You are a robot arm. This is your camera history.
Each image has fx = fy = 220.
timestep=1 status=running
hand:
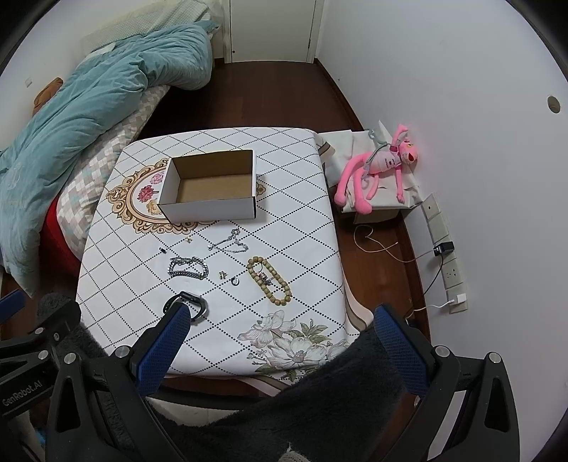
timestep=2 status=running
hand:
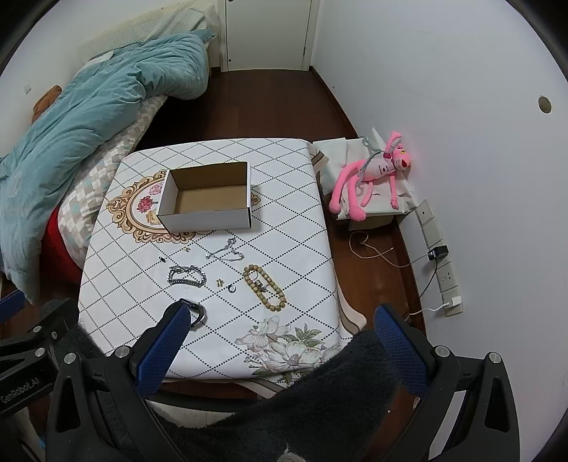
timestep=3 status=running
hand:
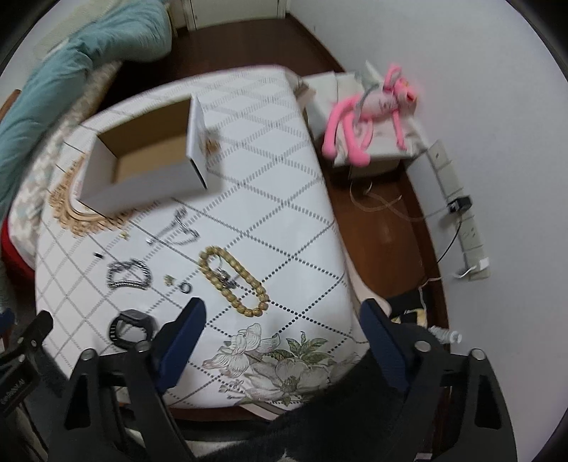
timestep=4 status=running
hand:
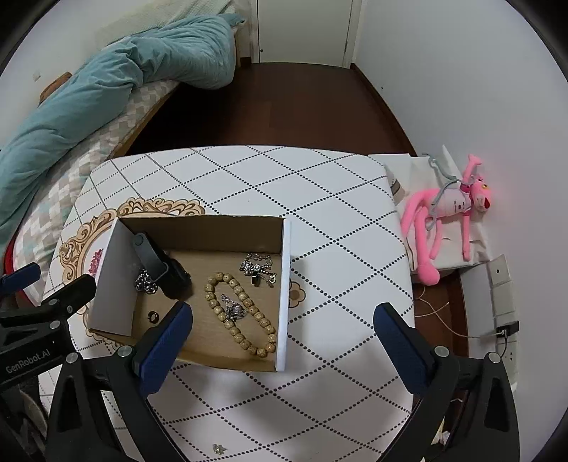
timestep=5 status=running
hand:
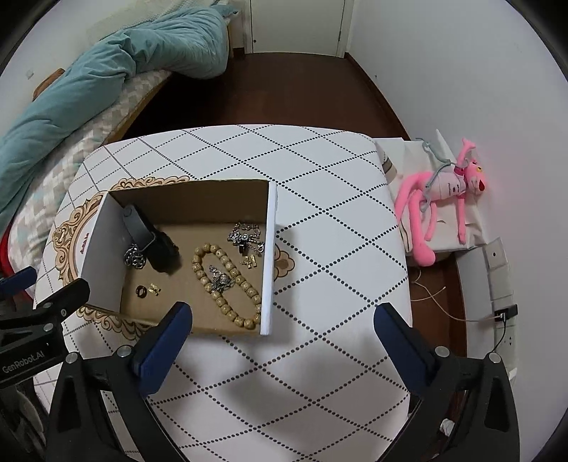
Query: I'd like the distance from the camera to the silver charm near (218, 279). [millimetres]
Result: 208 millimetres
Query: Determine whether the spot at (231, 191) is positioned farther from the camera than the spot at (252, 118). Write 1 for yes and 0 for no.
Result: 0
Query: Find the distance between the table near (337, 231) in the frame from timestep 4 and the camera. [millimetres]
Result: 259 millimetres
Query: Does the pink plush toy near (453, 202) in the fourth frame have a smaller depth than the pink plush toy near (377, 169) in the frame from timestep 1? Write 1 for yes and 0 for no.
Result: 1
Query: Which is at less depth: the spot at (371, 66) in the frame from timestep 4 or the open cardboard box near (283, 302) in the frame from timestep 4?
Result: The open cardboard box near (283, 302) in the frame from timestep 4
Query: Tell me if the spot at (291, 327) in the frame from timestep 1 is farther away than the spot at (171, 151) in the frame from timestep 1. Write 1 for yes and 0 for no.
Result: 0
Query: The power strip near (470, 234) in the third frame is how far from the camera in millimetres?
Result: 473 millimetres
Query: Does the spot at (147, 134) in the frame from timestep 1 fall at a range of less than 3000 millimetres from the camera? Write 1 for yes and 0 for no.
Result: 1
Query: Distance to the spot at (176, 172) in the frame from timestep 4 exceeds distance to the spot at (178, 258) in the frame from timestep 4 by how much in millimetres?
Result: 64 millimetres
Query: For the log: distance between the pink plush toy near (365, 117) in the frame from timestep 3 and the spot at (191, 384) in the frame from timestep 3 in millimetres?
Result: 835 millimetres
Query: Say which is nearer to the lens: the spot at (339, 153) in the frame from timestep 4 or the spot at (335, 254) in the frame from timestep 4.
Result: The spot at (335, 254) in the frame from timestep 4
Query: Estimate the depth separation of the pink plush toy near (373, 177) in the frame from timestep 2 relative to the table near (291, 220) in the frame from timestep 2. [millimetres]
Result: 384 millimetres
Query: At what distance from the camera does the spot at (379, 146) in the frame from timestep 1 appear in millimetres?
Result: 789 millimetres
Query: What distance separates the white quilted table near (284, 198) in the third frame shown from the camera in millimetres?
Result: 276 millimetres
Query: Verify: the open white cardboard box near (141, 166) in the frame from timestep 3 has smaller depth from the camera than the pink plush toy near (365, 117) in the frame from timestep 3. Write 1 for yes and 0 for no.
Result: 1
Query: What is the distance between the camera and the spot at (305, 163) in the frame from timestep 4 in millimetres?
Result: 308 millimetres
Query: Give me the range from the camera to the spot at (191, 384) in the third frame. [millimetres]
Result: 211 millimetres
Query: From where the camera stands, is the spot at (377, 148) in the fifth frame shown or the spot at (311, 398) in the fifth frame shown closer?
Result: The spot at (311, 398) in the fifth frame shown
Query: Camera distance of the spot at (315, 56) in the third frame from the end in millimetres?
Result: 1061 millimetres
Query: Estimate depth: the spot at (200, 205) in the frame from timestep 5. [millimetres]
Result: 205 millimetres
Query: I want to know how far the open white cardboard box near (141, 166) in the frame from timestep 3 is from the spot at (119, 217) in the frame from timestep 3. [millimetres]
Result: 87 millimetres
